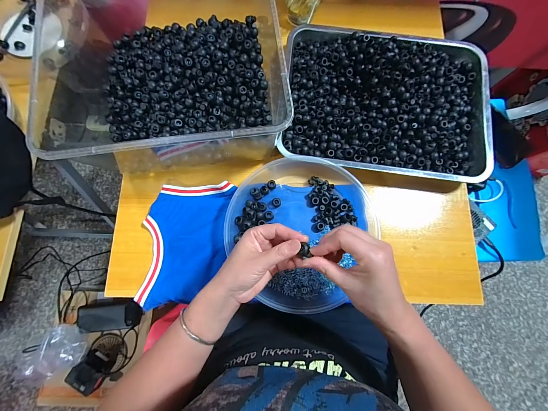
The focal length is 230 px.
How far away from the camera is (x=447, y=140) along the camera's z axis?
0.41m

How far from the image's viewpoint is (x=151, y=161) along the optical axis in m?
0.38

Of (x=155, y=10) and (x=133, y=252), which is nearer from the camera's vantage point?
(x=133, y=252)

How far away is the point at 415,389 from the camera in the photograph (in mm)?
266

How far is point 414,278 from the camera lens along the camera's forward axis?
38.7 centimetres

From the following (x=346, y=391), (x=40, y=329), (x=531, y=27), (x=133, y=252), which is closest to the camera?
(x=346, y=391)

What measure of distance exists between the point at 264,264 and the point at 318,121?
10.37 inches

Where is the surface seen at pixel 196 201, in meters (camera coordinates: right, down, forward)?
(-0.131, -0.007, 0.396)

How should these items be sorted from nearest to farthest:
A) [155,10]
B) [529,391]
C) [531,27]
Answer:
1. [155,10]
2. [531,27]
3. [529,391]

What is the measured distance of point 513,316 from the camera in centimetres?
98.5

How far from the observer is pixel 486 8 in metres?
0.58

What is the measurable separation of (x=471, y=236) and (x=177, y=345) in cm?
48.2

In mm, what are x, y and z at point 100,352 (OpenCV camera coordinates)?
(-495, 421, 667)

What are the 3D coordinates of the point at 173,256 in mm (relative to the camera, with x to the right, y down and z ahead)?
(-163, 82, 378)

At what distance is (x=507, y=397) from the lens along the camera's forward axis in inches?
37.92

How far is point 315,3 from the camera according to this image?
0.47 m

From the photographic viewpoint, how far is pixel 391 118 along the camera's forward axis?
0.40 meters

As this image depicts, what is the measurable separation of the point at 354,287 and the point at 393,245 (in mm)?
197

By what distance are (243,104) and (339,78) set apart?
19.0cm

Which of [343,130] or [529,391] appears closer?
[343,130]

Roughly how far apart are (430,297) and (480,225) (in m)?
0.21

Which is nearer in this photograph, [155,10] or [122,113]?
[122,113]

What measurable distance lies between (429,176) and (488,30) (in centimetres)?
59.7
